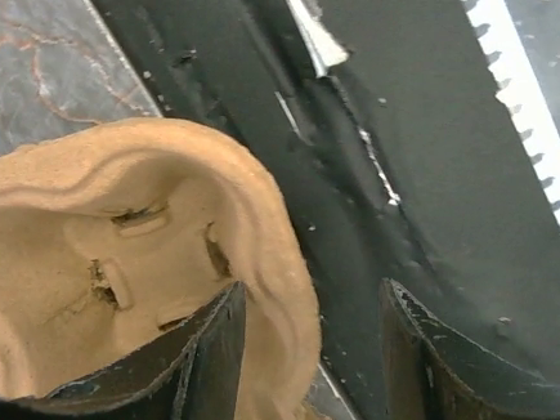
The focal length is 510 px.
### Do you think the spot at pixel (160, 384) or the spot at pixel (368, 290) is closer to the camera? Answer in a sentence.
The spot at pixel (160, 384) is closer to the camera.

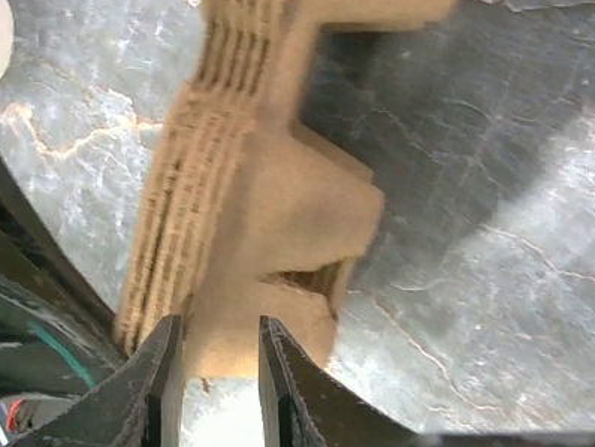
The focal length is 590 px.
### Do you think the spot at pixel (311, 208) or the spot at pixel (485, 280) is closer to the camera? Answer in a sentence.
The spot at pixel (311, 208) is closer to the camera.

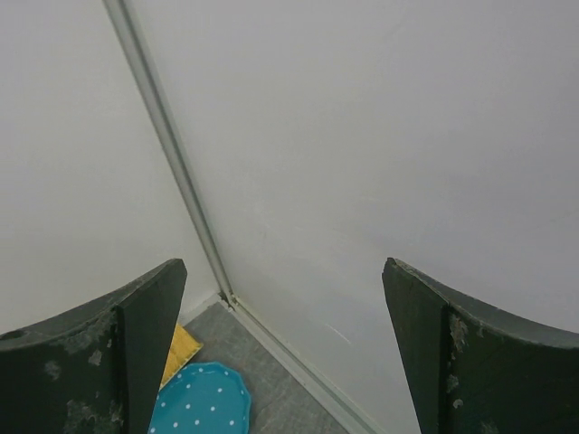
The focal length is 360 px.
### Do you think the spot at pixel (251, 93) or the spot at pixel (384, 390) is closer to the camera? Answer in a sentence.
The spot at pixel (251, 93) is closer to the camera.

